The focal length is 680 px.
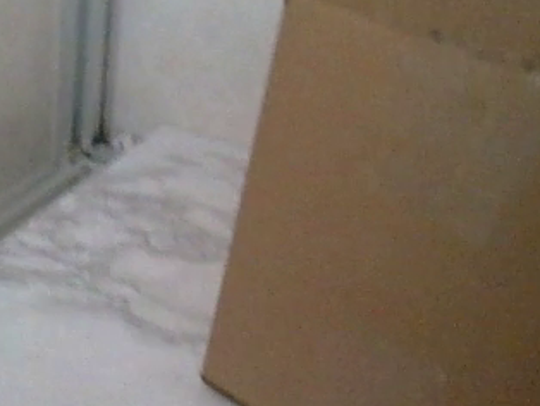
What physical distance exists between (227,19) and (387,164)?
0.327 m

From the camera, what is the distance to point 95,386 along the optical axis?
10.90 inches

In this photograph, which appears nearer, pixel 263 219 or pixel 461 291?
pixel 461 291

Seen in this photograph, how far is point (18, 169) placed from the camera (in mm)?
478

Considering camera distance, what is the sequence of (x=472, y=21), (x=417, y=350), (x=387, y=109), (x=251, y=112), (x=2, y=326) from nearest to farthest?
(x=472, y=21)
(x=387, y=109)
(x=417, y=350)
(x=2, y=326)
(x=251, y=112)

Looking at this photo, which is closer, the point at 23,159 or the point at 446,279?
the point at 446,279

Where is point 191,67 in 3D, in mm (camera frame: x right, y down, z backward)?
(-61, -103, -531)

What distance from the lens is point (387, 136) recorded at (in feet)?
0.687

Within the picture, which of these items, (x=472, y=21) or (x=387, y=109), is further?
(x=387, y=109)

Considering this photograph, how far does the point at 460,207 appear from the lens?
0.206 metres

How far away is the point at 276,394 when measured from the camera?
0.878 feet

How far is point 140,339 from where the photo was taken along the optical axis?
311 millimetres

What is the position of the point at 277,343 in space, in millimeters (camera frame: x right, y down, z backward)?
(3, 54, -258)

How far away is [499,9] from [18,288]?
0.252 m

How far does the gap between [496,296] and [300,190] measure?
0.071 meters

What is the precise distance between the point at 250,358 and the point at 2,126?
275mm

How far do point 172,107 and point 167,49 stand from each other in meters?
0.046

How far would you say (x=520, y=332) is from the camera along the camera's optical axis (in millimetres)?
208

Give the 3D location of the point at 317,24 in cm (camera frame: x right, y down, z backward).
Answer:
(1.4, -5.3, -20.9)

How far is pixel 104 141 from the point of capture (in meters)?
0.557

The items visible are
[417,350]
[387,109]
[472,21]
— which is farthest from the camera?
[417,350]

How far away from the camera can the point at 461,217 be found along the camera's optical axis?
20.6 cm

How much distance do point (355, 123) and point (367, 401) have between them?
103mm
